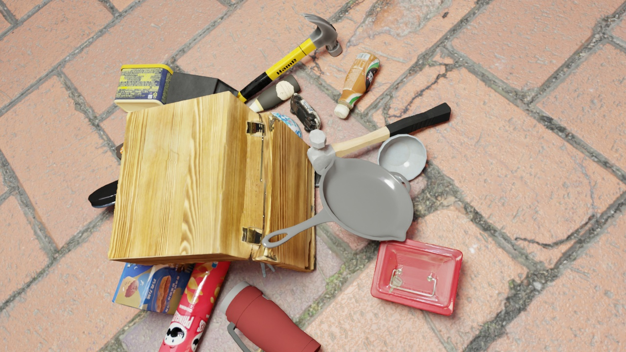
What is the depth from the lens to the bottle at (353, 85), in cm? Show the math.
Edges: (372, 54), (340, 118)
Actual size across the view ≈ 16.9 cm
Size in the image = sqrt((372 - 340)^2 + (118 - 54)^2) = 72 px
Focal length ≈ 450 px
Depth = focal length * actual size / size in the image = 450 * 16.9 / 72 = 105.6 cm
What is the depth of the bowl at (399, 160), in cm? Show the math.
Edges: (382, 143), (425, 165)
Actual size across the view ≈ 10.3 cm
Size in the image = sqrt((425 - 382)^2 + (165 - 143)^2) = 48 px
Depth = focal length * actual size / size in the image = 450 * 10.3 / 48 = 96.6 cm
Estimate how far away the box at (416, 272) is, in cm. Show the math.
Edges: (374, 268), (457, 285)
Actual size across the view ≈ 16.4 cm
Size in the image = sqrt((457 - 374)^2 + (285 - 268)^2) = 85 px
Depth = focal length * actual size / size in the image = 450 * 16.4 / 85 = 86.8 cm
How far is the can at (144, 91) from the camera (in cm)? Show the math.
Edges: (117, 88), (168, 88)
Actual size across the view ≈ 13.1 cm
Size in the image = 168 - 117 = 51 px
Depth = focal length * actual size / size in the image = 450 * 13.1 / 51 = 115.6 cm
